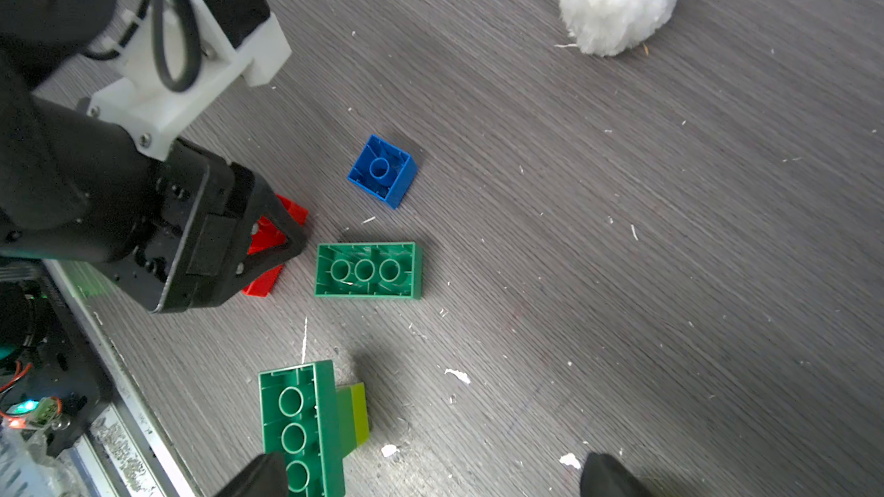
Compute the distance from the fingertips to the blue brick at (385, 168). Reply in plain English.
=> 7.2 inches.
